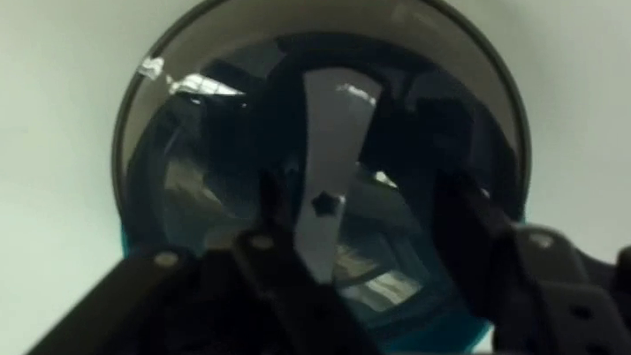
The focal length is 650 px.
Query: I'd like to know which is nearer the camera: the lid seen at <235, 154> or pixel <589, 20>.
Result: The lid seen at <235, 154> is nearer the lens.
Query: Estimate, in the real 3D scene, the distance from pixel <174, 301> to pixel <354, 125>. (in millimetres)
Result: It's about 74 mm.
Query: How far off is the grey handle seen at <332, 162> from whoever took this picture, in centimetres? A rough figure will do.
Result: Maybe 17 cm.
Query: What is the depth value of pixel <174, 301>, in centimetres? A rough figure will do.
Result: It's 11 cm away.
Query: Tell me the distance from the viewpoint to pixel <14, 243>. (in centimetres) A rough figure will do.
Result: It's about 21 cm away.
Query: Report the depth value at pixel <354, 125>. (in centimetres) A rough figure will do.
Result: Somewhere near 17 cm.
